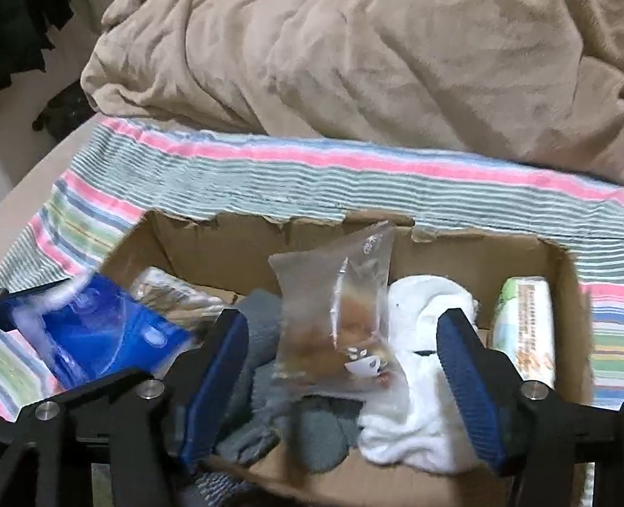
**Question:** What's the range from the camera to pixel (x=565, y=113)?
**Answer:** 8.0 inches

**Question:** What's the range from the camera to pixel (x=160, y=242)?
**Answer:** 10.0 inches

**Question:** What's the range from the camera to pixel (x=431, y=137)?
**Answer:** 11.1 inches

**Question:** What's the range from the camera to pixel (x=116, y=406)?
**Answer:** 2.9 inches

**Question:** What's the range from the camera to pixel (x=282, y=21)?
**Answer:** 14.1 inches

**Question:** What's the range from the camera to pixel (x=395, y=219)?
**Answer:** 6.9 inches

